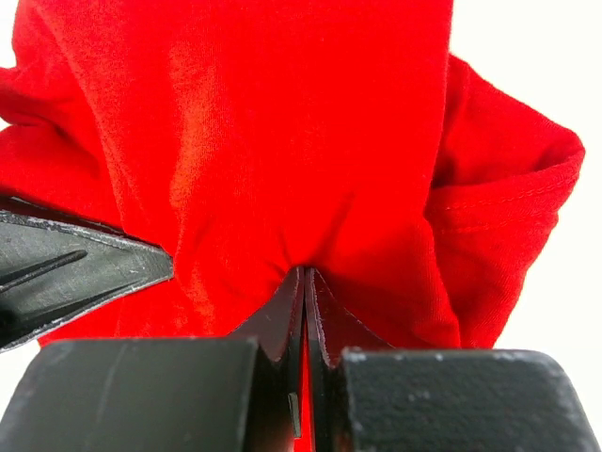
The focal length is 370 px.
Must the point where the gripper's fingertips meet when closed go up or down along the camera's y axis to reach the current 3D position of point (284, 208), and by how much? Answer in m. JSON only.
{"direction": "up", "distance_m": 0.026}

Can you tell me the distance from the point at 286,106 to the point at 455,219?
0.066 meters

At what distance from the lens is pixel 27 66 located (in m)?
0.153

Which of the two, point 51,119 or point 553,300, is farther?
point 51,119

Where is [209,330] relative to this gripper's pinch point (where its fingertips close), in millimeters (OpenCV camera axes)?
(-41, 24, 7)

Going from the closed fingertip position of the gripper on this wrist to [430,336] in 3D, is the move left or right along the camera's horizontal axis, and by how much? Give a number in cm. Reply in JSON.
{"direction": "right", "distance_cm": 4.4}

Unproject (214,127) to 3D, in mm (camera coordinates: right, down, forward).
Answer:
(-31, -35, 124)

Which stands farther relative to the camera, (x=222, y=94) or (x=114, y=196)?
(x=114, y=196)

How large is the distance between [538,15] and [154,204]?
0.139 meters

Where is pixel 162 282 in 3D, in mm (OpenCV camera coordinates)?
(-63, 22, 160)

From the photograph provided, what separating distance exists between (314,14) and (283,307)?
3.32 inches

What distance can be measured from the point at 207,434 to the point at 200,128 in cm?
11.4

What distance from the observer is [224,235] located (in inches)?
5.51

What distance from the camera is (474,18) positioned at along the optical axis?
10.9 cm

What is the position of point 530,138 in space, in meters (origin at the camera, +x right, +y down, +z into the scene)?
(0.069, -0.029, 0.114)

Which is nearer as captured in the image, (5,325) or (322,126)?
(322,126)

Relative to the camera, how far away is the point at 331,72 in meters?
0.111

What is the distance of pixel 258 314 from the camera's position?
0.313 feet

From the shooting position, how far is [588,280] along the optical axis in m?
0.122

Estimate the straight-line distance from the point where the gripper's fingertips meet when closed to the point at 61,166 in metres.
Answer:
0.113

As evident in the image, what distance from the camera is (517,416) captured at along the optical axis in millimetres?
30

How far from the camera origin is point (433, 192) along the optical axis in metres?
0.123

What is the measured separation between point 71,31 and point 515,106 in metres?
0.148

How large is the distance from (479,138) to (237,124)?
7.9 centimetres

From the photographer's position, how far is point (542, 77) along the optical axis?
10.8 cm
